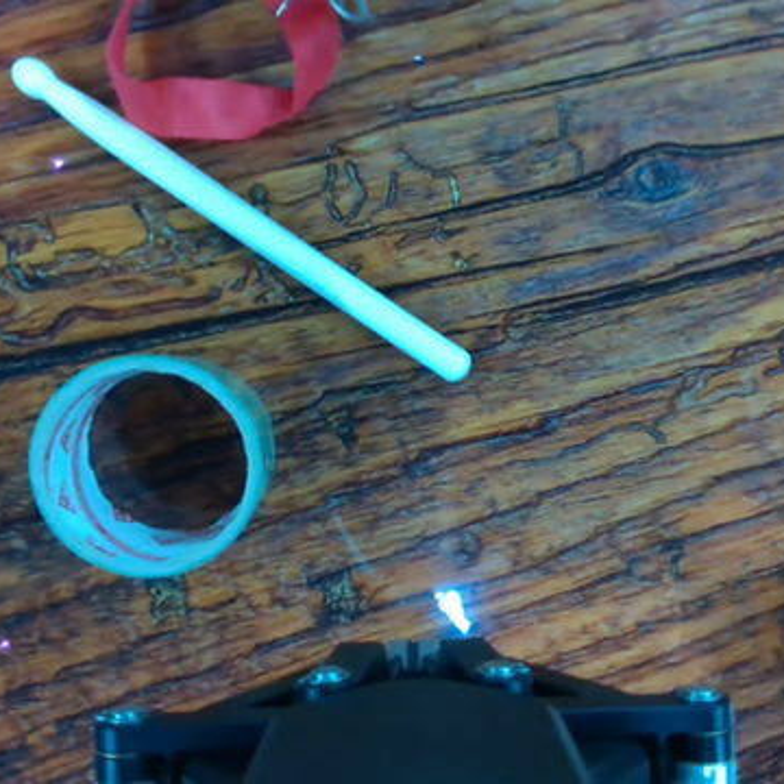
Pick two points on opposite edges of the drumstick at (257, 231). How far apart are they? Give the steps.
Real size ≈ 23.2 cm
Edge pixels: (13, 65), (467, 373)
Size in the image = sqrt((467 - 13)^2 + (373 - 65)^2) = 549 px
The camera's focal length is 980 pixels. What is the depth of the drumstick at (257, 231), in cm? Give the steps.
Depth = focal length * real size / size in the image = 980 * 23.2 / 549 = 41.4 cm
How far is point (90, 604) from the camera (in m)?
0.440
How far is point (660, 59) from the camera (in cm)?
44.0
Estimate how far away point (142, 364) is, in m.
0.373
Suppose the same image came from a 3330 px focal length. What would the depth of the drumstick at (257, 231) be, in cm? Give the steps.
Depth = focal length * real size / size in the image = 3330 * 23.2 / 549 = 140.7 cm
